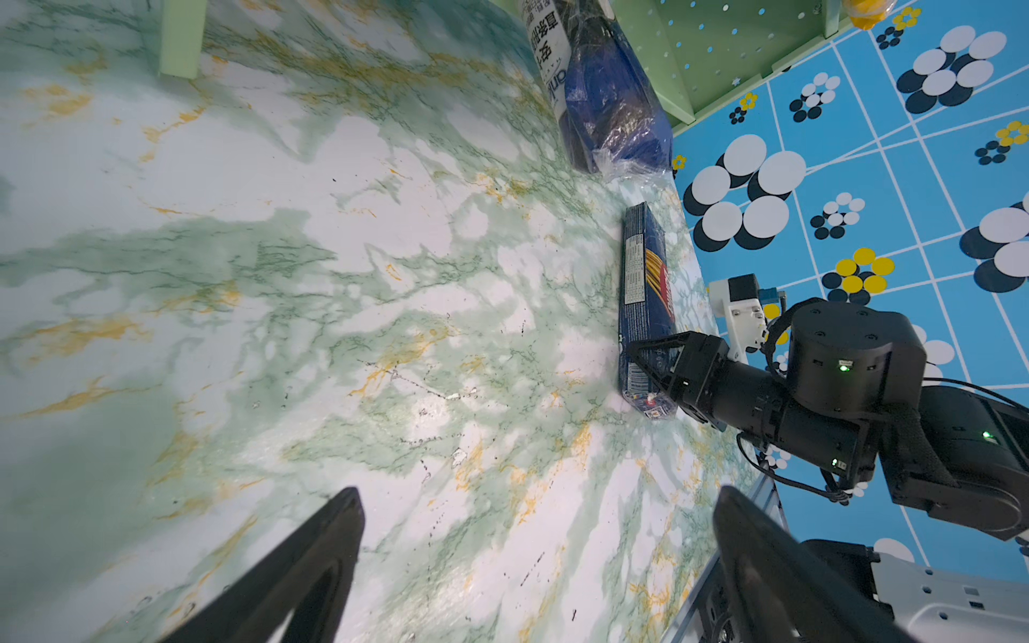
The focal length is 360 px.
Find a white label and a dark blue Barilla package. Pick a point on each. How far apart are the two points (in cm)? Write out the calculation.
White label: pixel (634, 244), depth: about 48.1 cm
Dark blue Barilla package: pixel (645, 304), depth: about 42.4 cm
Difference across the image: about 7.5 cm
Depth difference = 48.1 - 42.4 = 5.7 cm
Straight-line distance = sqrt(difference across the image^2 + depth difference^2) = sqrt(7.5^2 + 5.7^2) = 9.4 cm
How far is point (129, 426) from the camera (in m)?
0.14
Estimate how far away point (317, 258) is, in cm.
20.3
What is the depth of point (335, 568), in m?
0.09
